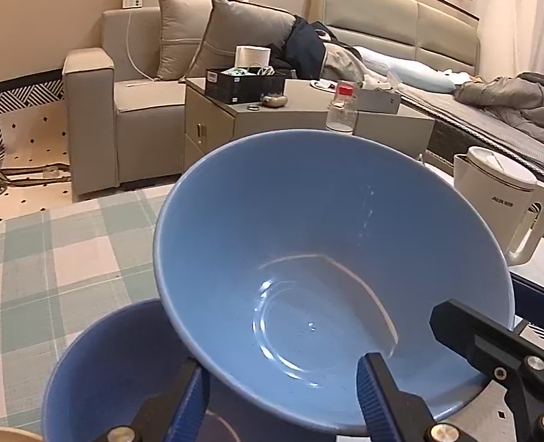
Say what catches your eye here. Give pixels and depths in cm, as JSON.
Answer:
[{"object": "sofa", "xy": [124, 108], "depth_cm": 126.8}, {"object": "light blue bowl", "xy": [323, 277], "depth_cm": 21.7}]

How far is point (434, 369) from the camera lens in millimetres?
151

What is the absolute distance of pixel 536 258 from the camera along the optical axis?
728 millimetres

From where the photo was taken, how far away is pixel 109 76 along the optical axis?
1137 mm

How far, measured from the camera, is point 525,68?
242.3 centimetres

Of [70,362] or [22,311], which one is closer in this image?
[70,362]

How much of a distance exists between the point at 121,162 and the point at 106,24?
2.690 feet

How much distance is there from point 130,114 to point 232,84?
1.963ft

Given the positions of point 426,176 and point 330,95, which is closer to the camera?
point 426,176

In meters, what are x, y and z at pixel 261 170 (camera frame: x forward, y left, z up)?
(0.210, 0.006, 0.029)

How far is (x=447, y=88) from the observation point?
2.17m

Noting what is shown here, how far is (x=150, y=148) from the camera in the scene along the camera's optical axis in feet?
4.50

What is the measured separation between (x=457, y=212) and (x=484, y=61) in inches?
140.75

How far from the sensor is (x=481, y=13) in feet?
8.81

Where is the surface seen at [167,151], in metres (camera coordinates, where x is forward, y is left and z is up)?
(1.407, 0.410, 0.281)

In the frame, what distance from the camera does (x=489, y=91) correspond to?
181.2 cm

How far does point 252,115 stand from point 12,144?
5.373 feet

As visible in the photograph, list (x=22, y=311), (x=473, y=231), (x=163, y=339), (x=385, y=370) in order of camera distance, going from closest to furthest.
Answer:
1. (x=385, y=370)
2. (x=473, y=231)
3. (x=163, y=339)
4. (x=22, y=311)
